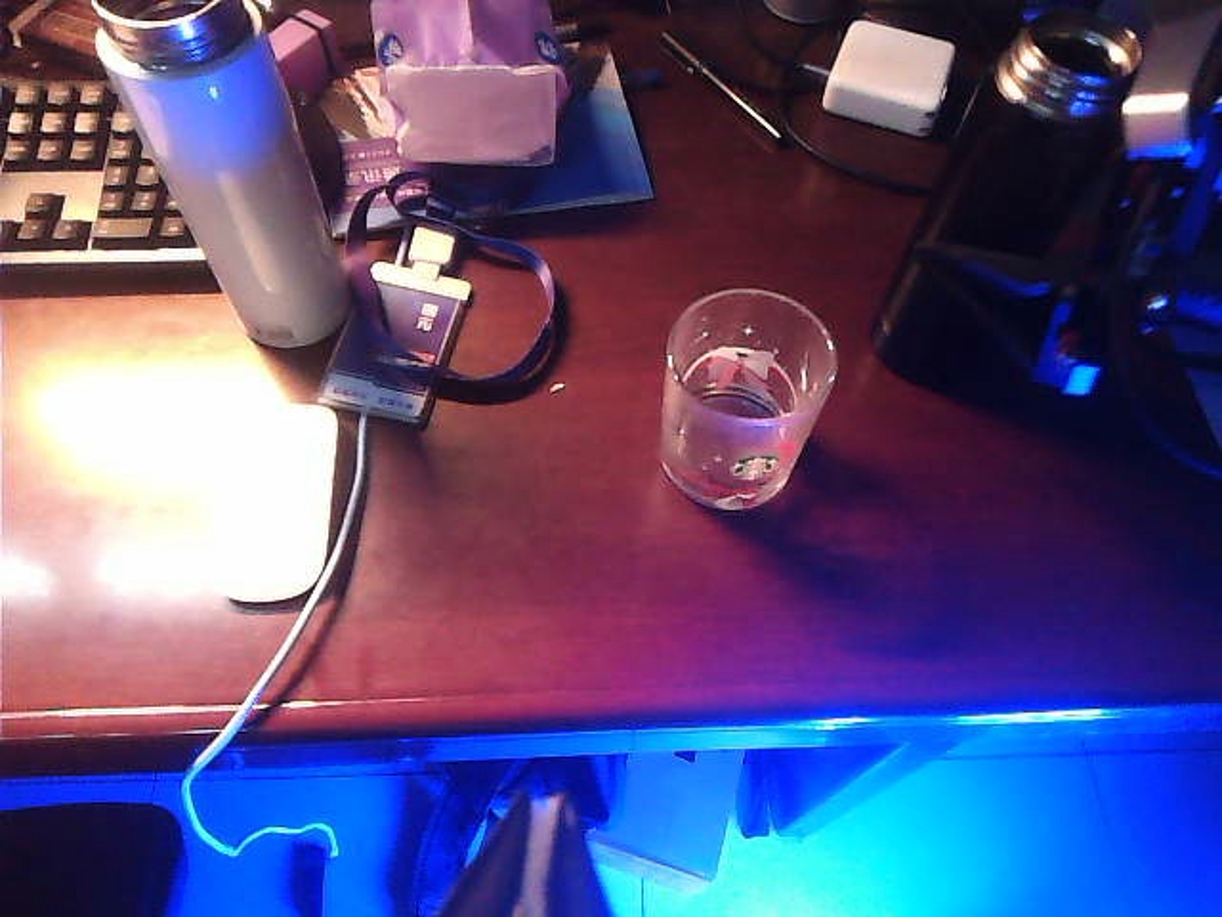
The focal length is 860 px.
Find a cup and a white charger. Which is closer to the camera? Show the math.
Cup: pixel (749, 396), depth ≈ 45.6 cm
White charger: pixel (886, 73), depth ≈ 60.7 cm
Comparison: 45.6 < 60.7
Closer: cup
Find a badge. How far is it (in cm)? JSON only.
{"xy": [401, 333], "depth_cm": 50.6}
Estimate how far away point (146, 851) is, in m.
0.646
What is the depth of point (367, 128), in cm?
58.9
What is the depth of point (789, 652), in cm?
42.7
